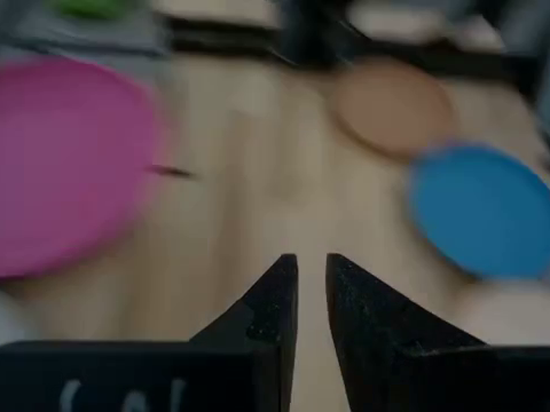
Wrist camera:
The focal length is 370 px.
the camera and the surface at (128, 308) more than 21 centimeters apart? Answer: Yes
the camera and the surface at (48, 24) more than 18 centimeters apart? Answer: Yes
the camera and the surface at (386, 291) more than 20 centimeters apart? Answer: No
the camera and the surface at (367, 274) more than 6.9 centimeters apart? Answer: Yes
